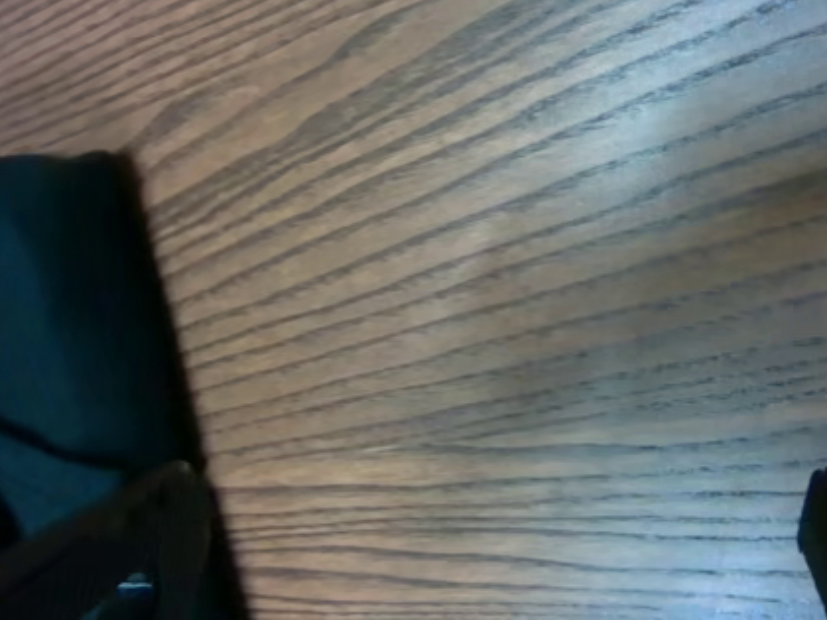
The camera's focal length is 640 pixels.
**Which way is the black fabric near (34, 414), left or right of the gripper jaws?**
Left.

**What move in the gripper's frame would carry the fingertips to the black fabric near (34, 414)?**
Left by 0.147 m, down by 0.053 m and forward by 0.087 m.

